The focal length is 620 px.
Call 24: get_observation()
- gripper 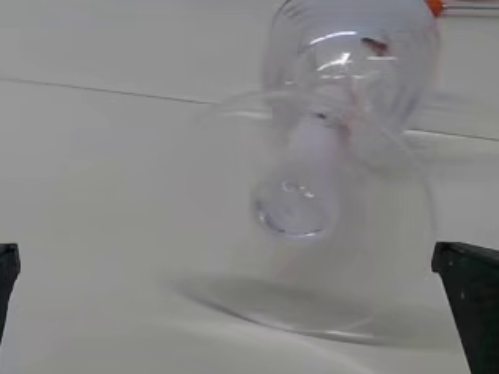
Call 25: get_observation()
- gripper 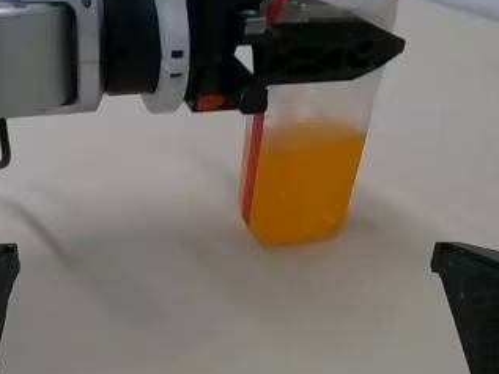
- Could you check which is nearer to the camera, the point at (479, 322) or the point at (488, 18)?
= point at (479, 322)
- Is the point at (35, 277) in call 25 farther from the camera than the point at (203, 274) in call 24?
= yes
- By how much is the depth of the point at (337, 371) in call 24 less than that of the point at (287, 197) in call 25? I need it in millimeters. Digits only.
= 184
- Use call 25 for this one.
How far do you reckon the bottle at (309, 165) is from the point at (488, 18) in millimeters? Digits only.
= 582
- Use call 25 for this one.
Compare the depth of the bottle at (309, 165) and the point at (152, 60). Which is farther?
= bottle at (309, 165)
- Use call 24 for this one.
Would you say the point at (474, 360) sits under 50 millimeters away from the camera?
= no
